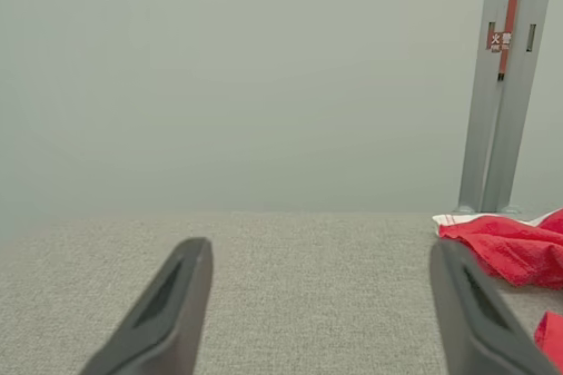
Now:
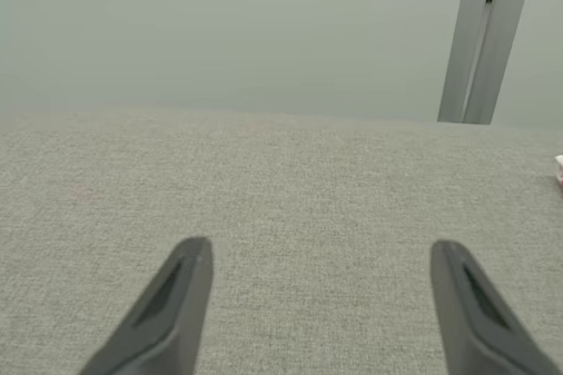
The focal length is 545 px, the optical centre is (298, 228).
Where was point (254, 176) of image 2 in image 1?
[306, 276]
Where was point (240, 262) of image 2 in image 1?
[304, 354]
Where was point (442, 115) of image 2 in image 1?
[461, 202]
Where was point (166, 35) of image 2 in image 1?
[208, 142]
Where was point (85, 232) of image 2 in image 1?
hidden
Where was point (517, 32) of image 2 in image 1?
[526, 125]
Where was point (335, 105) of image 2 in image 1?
[362, 196]
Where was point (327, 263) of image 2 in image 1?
[378, 352]
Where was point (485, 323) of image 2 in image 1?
on the gripper
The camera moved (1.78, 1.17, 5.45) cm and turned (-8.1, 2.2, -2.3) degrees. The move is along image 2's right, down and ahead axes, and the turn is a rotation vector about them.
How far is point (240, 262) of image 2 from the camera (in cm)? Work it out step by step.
In image 1: (304, 354)
Lens distortion: small
Without the rotation = (304, 354) rotated by (8.1, -2.2, 2.3) degrees = (280, 275)
Shift in x = 280 - 240 = 40 px
Pixels from centre = 280 - 298 = -18 px
Depth = (focal length × move right - pixels from centre × move ahead) / shift = (545 × 1.78 - (-18) × 5.45) / 40 = (970.1 - (-98.1)) / 40 = 1068.2 / 40 = 26.7 cm
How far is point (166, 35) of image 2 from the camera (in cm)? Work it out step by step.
In image 1: (208, 142)
Lens distortion: small
Without the rotation = (208, 142) rotated by (8.1, -2.2, 2.3) degrees = (188, 56)
Shift in x = 188 - 166 = 22 px
Pixels from centre = 188 - 298 = -110 px
Depth = (focal length × move right - pixels from centre × move ahead) / shift = (545 × 1.78 - (-110) × 5.45) / 22 = (970.1 - (-599.5)) / 22 = 1569.6 / 22 = 71.3 cm
